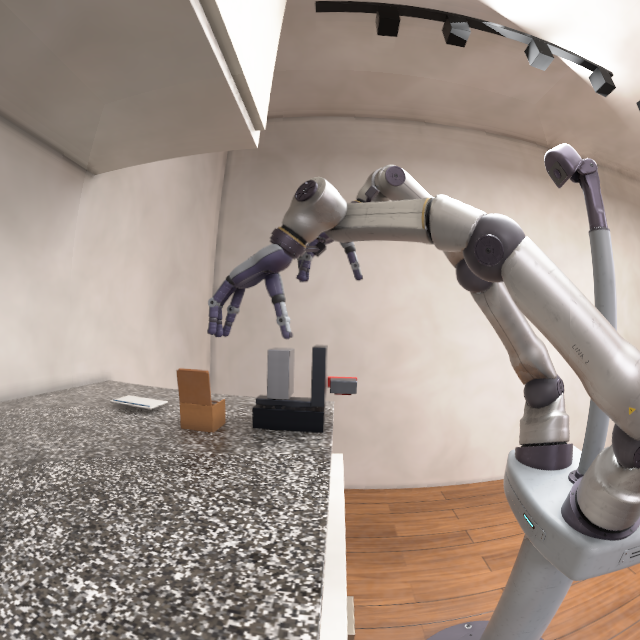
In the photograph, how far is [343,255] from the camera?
2.093m

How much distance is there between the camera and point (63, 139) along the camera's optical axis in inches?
23.99

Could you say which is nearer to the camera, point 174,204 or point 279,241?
point 279,241

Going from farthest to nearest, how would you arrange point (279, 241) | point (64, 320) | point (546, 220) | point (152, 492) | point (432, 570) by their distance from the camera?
point (546, 220) > point (432, 570) > point (64, 320) > point (279, 241) > point (152, 492)

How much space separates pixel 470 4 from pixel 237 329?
8.030ft

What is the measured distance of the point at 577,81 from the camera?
117.1cm

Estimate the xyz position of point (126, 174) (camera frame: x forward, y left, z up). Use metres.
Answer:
(1.052, 0.799, 0.600)

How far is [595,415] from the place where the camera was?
0.451m

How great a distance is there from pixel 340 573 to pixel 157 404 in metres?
0.610

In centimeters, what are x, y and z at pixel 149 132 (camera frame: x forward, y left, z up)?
(68.5, 47.0, 51.7)

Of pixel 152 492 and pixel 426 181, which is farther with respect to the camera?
pixel 426 181

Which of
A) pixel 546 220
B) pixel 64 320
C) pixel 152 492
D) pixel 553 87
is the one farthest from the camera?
pixel 546 220

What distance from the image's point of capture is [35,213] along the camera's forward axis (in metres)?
0.630

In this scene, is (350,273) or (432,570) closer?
(432,570)

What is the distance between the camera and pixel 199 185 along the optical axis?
5.813ft

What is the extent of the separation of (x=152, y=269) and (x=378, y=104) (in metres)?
1.909

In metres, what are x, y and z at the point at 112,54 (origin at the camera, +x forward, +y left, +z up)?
(0.376, 0.410, 0.524)

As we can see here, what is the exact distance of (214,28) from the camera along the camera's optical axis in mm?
397

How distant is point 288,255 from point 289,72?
74.15 inches

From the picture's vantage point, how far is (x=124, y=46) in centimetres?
36.5

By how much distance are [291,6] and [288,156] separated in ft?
3.755

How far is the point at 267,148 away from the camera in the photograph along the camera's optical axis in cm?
215.2

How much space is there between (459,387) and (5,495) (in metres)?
2.272
